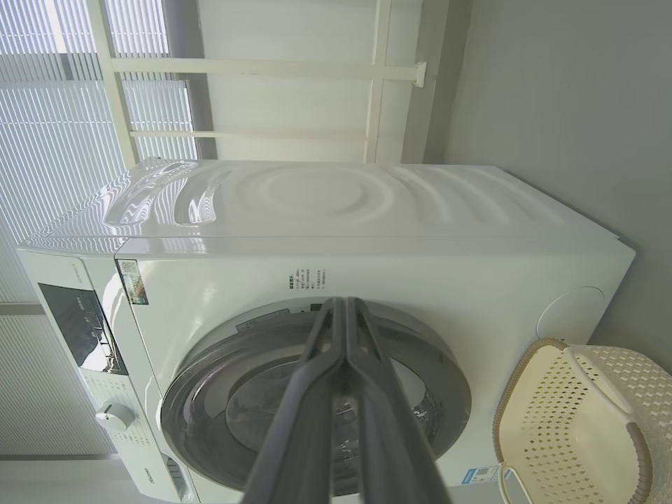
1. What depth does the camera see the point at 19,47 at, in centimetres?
Roughly 125.3 cm from the viewpoint.
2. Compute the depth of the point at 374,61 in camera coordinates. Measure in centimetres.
120.2 cm, roughly.
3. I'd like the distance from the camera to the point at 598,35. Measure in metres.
Approximately 0.587 m.
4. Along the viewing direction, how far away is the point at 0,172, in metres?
1.383 m, roughly.
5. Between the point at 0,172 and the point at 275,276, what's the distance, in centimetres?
Looks like 165.4 cm.
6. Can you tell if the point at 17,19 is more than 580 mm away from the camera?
Yes
